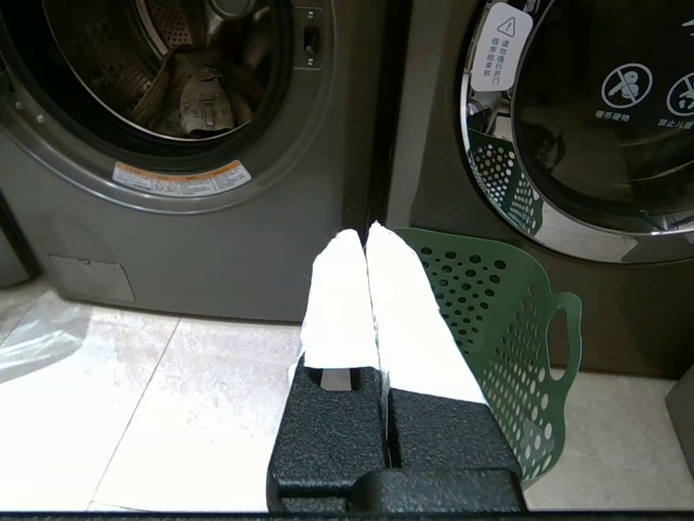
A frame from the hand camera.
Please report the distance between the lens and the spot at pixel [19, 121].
About 723 millimeters.
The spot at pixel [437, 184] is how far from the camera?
About 705 millimeters.
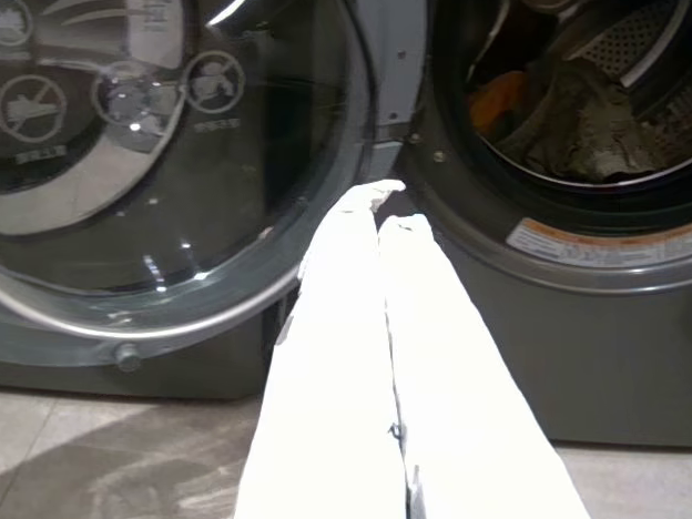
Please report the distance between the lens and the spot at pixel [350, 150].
About 689 millimeters.
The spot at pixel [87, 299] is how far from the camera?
About 606 millimeters.
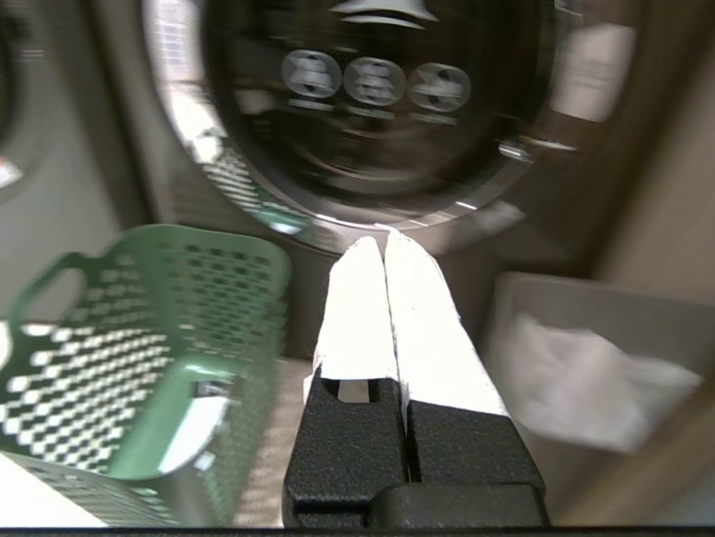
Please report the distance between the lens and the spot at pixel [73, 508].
About 716 millimeters.
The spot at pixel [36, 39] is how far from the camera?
About 590 millimeters.
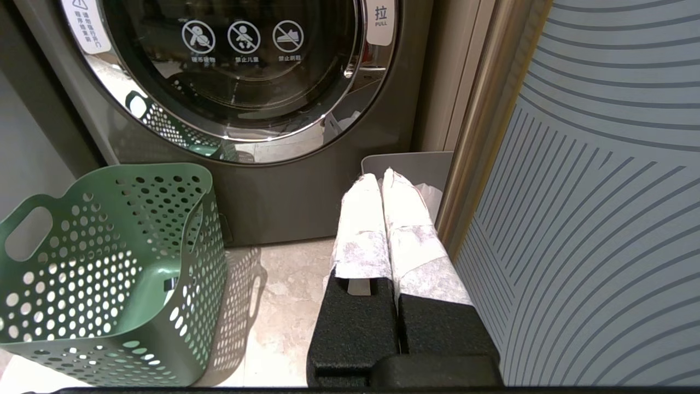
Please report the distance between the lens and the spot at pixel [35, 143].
About 689 millimeters.
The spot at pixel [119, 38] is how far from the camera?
About 564 millimeters.
